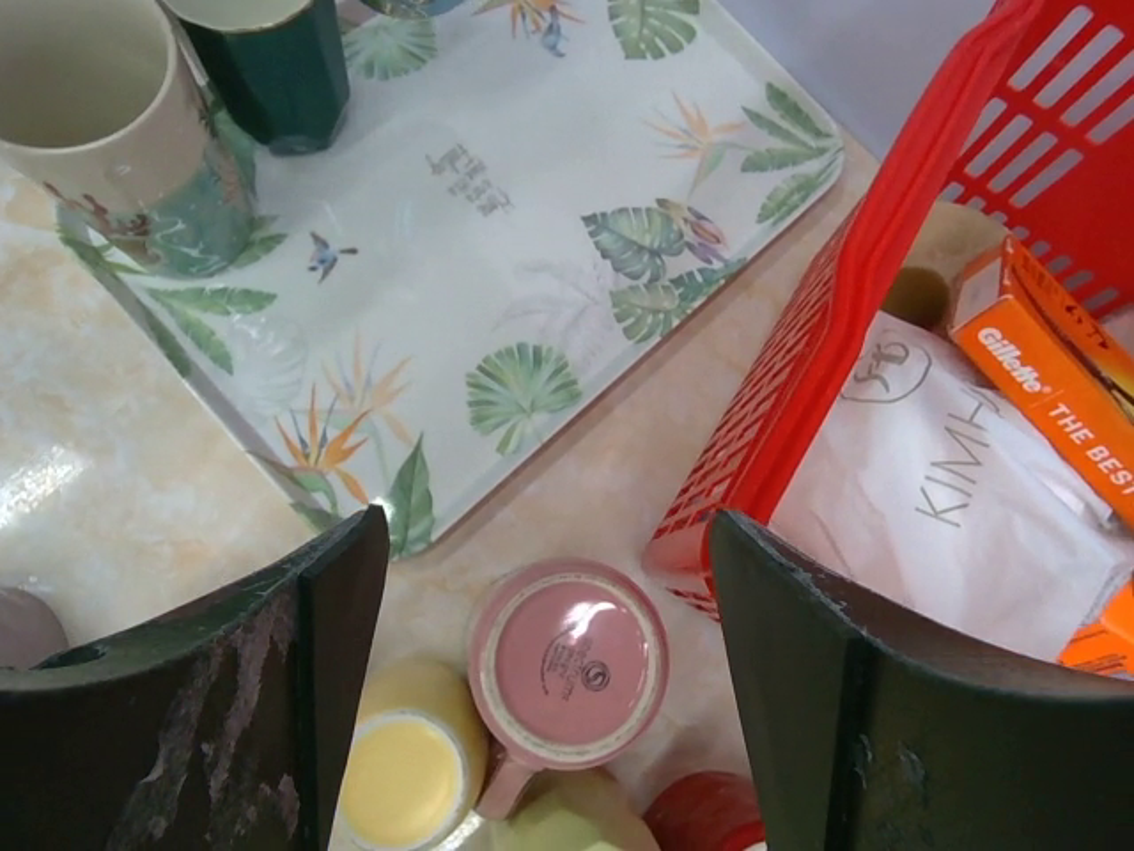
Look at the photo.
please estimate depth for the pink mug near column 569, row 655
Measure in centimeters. 29.2 centimeters.
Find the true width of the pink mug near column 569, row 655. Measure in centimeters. 8.1 centimeters.
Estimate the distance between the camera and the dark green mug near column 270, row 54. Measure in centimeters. 34.2 centimeters.
